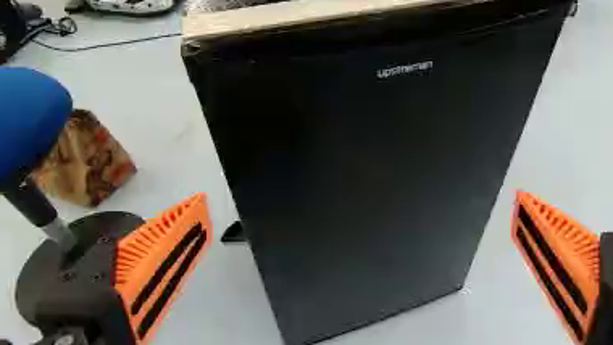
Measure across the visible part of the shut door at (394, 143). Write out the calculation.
True span ≈ 44.1 cm
Endpoints: (234, 199), (533, 96)
Span in the image = √((533 - 234)² + (199 - 96)²) = 316 px
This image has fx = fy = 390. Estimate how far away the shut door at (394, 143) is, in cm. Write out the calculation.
Distance = focal length × true span / span in the image = 390 × 44.1 / 316 = 54.4 cm
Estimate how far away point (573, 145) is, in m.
1.366
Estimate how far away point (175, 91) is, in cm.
163.7
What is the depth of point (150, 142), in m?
1.397
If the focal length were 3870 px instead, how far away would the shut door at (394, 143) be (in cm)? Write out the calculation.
Distance = focal length × true span / span in the image = 3870 × 44.1 / 316 = 540.1 cm
